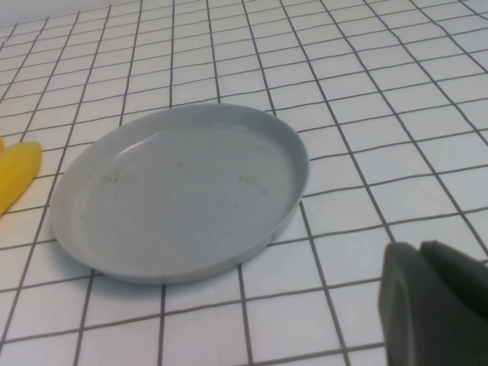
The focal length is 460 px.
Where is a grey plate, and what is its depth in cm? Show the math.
Position in the image: (185, 191)
Edges: (51, 213), (307, 176)
Apparent size = sqrt((307 - 51)^2 + (213 - 176)^2) = 259 px
Actual size ≈ 18.6 cm
Distance = focal length * actual size / apparent size = 460 * 18.6 / 259 = 33.0 cm
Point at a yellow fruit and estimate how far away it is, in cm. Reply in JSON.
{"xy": [20, 158], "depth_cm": 38.2}
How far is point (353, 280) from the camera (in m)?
0.273
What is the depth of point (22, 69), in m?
0.580
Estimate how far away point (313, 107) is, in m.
0.423
